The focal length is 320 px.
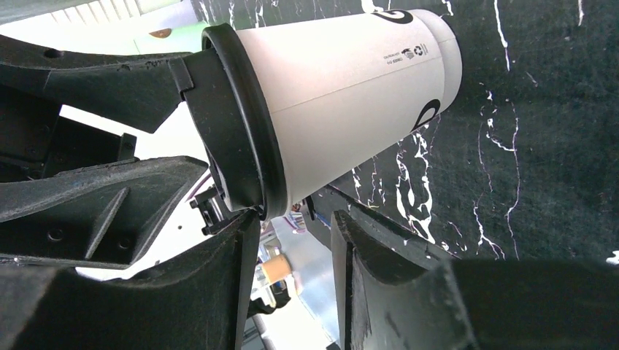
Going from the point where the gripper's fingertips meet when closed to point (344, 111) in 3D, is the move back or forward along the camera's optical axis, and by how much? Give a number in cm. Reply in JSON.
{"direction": "back", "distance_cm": 2.2}

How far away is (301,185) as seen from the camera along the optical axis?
12.9 cm

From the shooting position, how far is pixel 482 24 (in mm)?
141

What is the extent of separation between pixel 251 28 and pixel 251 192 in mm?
341

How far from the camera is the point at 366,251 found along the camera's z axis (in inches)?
3.59

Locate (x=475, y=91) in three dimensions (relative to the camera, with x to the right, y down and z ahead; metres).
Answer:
(0.083, -0.044, 0.158)

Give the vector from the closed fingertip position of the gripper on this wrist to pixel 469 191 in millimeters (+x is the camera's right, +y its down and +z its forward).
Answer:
(103, -10, 39)

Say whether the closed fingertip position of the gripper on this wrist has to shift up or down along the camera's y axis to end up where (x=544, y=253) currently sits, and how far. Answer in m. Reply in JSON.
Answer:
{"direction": "down", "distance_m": 0.021}

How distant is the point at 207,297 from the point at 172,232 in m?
0.45

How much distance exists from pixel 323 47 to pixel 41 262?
161 mm

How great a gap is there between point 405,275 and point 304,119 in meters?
0.07

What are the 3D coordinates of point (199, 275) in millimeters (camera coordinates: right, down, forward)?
(-25, 22, 70)

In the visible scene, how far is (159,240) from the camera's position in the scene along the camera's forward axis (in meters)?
0.47

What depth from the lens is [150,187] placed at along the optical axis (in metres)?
0.14

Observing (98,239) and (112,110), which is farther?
(112,110)

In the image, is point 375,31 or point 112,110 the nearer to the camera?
point 375,31

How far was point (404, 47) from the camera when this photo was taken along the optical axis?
14.2 centimetres

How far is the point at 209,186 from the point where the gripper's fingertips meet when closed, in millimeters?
373

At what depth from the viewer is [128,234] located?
0.553ft

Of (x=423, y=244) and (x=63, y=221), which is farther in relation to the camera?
(x=423, y=244)

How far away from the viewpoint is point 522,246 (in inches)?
6.74

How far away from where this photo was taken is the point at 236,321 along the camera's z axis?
0.10 meters

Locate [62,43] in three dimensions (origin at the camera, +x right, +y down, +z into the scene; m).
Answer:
(-0.479, -0.261, 0.605)

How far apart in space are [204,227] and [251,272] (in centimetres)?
38.0

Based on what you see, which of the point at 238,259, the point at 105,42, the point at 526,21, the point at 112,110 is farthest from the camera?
the point at 105,42

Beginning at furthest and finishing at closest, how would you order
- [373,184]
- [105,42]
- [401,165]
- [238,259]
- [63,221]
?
[105,42] → [373,184] → [401,165] → [63,221] → [238,259]

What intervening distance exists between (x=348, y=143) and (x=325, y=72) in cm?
3.0
